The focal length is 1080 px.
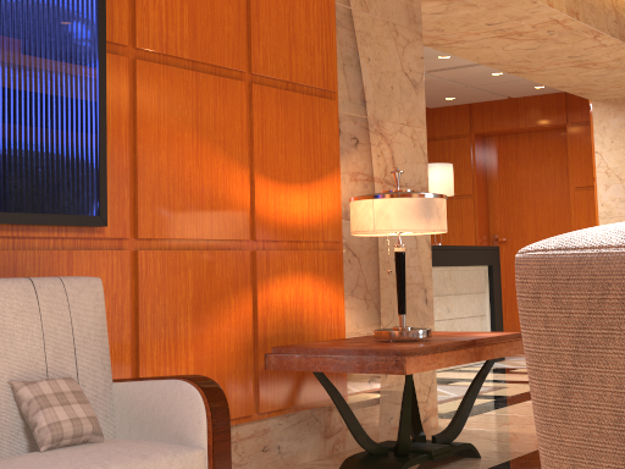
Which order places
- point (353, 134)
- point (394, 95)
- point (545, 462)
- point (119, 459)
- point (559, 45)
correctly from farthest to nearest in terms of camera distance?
point (559, 45), point (394, 95), point (353, 134), point (119, 459), point (545, 462)

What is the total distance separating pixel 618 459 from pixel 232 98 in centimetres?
427

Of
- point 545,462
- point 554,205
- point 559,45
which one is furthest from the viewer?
point 554,205

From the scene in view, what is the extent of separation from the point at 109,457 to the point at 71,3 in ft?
5.81

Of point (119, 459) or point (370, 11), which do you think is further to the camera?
point (370, 11)

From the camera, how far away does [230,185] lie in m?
4.97

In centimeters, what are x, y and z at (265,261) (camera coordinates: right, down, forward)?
(-22, 13, 517)

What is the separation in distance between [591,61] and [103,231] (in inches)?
253

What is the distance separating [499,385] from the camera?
8763 millimetres

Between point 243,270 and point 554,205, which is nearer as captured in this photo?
point 243,270

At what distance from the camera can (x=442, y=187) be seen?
1063 cm

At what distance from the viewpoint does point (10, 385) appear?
3.49m

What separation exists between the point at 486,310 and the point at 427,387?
4.48 m

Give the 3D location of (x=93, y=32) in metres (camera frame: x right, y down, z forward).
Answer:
(-0.87, -0.80, 4.21)

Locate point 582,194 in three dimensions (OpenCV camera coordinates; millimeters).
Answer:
(3312, -492, 13304)

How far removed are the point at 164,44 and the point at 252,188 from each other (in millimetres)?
864

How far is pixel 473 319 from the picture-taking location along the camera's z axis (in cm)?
1064

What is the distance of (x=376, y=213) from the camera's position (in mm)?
4882

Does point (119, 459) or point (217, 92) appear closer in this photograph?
point (119, 459)

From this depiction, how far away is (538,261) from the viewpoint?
0.90 m

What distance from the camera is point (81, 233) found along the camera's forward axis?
4.20 meters

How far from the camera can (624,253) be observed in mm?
833

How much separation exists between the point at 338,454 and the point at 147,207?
6.15ft
